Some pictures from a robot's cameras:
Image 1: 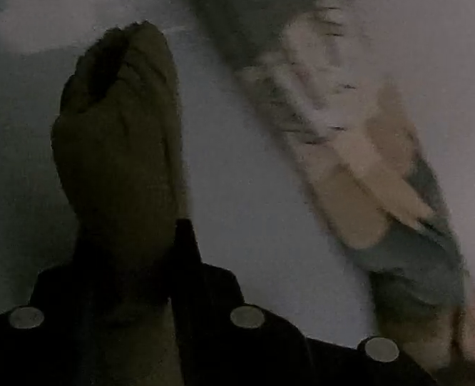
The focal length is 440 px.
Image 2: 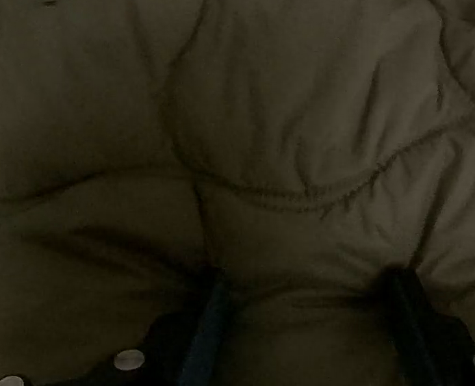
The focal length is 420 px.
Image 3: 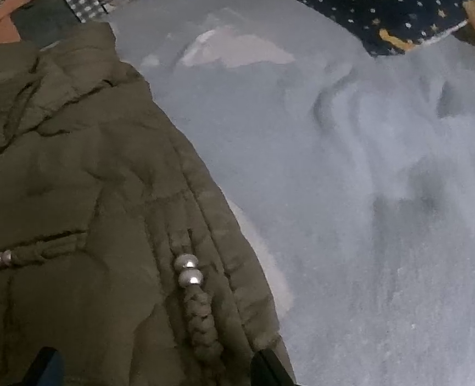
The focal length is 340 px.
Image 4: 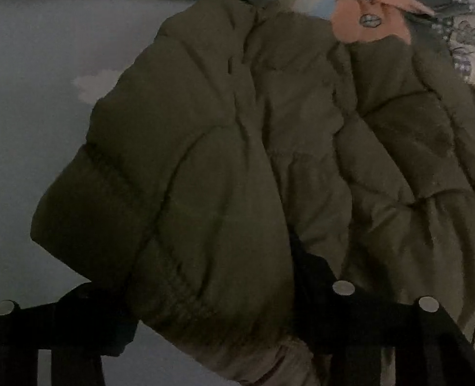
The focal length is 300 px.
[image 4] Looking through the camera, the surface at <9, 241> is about 172 millimetres away.
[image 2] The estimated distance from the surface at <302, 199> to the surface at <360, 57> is 50 millimetres.
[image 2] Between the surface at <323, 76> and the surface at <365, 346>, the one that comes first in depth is the surface at <365, 346>.
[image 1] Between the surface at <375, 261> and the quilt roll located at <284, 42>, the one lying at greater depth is the surface at <375, 261>.
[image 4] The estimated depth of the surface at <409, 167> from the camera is 169 millimetres.
